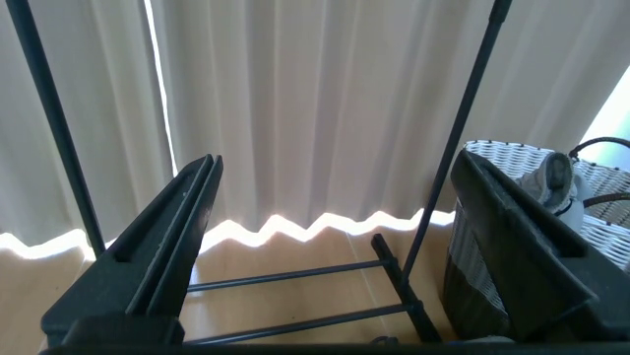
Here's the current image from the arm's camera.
[request] Camera distance of the spot at pixel (96, 238)? A rough figure will do.
[reply] 65 centimeters
[request] What depth does the camera see the spot at pixel (465, 67) at? A rough figure will do.
[reply] 89 centimeters
[request] The spot at pixel (130, 174) is how far from the camera? A rough figure will do.
[reply] 90 centimeters
[request] How far is the spot at pixel (606, 217) from me, looking through this camera? A rough figure will do.
[reply] 77 centimeters
[request] Could you estimate how far the spot at pixel (402, 235) is from the camera? A rough figure will do.
[reply] 115 centimeters
